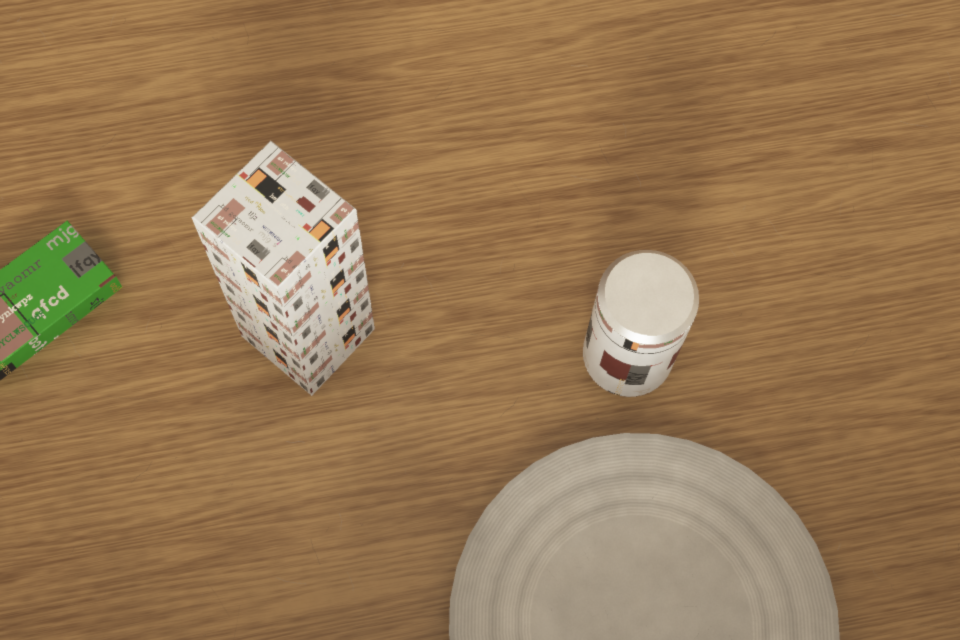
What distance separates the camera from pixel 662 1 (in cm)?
112.5

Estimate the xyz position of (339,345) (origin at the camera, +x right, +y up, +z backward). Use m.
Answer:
(-0.099, -0.018, -0.977)

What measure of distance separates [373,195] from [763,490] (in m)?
0.362

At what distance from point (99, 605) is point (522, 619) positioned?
288 millimetres

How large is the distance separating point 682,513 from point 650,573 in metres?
0.048

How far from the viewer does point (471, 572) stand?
37.16 inches

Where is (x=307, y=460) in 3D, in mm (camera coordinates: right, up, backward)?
(-122, -99, -987)

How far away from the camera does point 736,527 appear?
0.965 metres

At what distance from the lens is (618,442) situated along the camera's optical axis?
0.976 metres

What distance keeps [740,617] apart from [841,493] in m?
0.117

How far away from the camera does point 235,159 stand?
1.068 m

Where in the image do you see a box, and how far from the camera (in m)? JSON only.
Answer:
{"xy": [289, 265], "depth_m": 0.813}

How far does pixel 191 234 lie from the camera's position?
104.6cm

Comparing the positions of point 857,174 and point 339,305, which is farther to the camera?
point 857,174

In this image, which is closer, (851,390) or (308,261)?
(308,261)

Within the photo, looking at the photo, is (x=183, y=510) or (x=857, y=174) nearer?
(x=183, y=510)

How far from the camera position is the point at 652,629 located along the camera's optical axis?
3.102ft

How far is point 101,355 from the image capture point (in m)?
1.011
